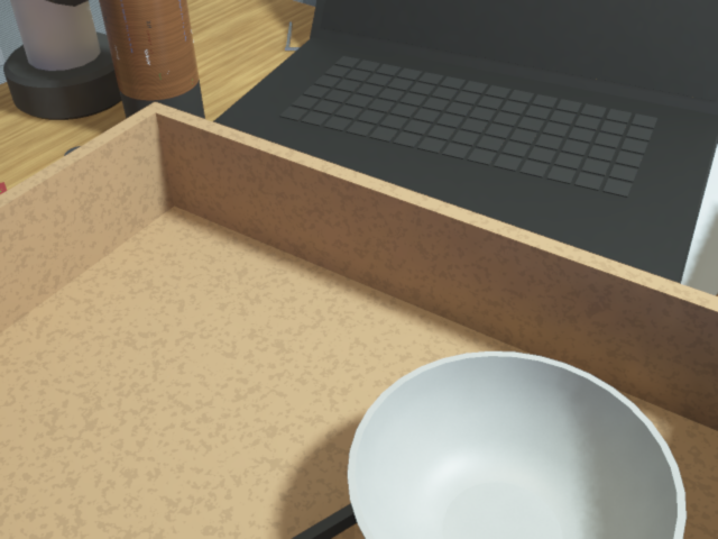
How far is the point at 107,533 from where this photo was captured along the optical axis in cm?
36.8

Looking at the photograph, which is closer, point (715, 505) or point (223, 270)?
point (715, 505)

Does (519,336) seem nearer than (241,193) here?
Yes

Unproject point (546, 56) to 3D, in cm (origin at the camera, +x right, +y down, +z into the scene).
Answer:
(15.1, -17.1, 65.9)

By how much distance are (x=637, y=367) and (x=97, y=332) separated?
295 mm

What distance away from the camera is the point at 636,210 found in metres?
0.528

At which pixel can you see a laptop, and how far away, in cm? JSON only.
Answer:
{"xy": [514, 112], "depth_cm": 62.4}

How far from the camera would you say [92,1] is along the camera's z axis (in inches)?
105.86

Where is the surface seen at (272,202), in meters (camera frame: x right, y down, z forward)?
(-0.053, -0.041, 0.498)

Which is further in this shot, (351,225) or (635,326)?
(351,225)

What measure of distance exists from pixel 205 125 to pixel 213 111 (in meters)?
0.170

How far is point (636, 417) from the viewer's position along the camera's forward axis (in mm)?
352

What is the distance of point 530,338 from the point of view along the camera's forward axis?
0.441 metres

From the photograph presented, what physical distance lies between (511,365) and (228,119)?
33.8cm

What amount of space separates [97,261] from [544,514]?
31.0 centimetres

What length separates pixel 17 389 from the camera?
435 millimetres

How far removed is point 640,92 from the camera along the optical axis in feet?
2.088

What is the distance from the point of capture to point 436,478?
0.379 m
